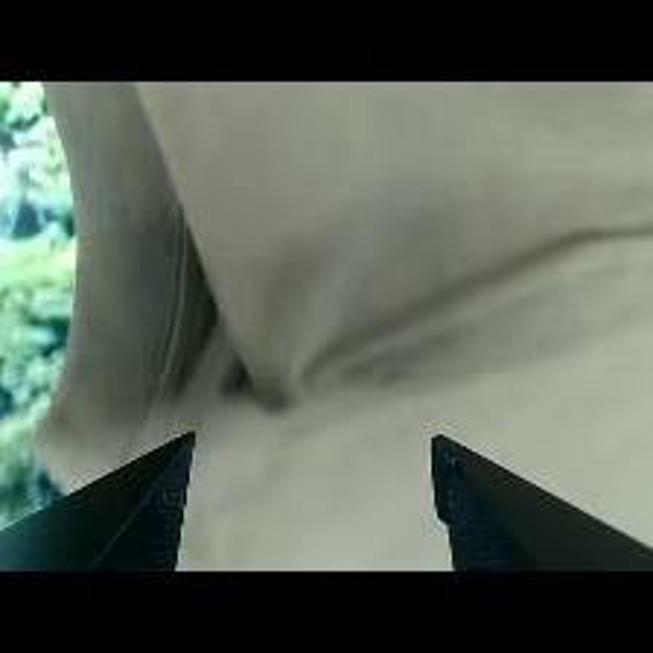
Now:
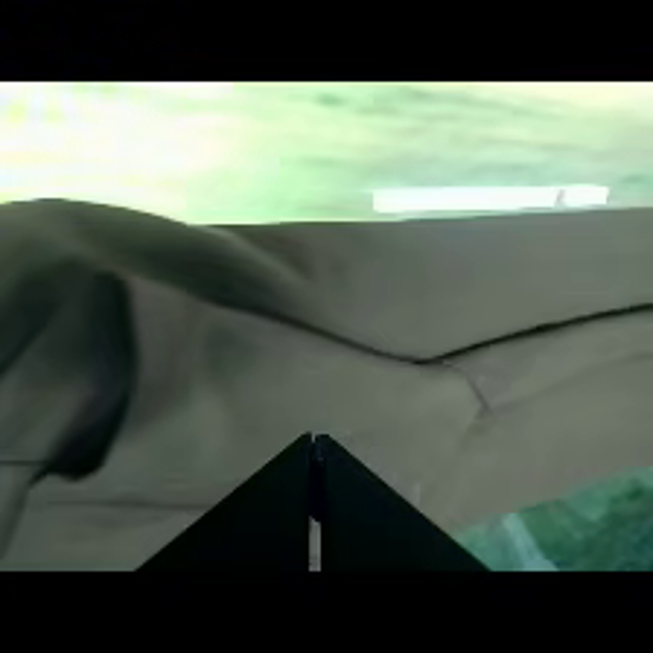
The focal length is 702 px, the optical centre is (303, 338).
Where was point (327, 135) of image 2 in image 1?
out of view
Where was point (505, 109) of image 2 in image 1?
out of view
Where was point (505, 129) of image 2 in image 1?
out of view
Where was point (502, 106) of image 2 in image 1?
out of view
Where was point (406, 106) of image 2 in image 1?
out of view
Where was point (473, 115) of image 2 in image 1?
out of view
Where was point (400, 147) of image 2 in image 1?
out of view
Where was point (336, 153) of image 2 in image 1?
out of view
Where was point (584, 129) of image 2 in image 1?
out of view
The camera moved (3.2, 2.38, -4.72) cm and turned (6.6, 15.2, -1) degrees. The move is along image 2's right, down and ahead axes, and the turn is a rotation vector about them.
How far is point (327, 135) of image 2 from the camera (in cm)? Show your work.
Same point in image 1: out of view, so can't triangulate
Estimated depth ~ 26.3 cm
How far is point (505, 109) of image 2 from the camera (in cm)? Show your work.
Same point in image 1: out of view, so can't triangulate
Estimated depth ~ 30.1 cm
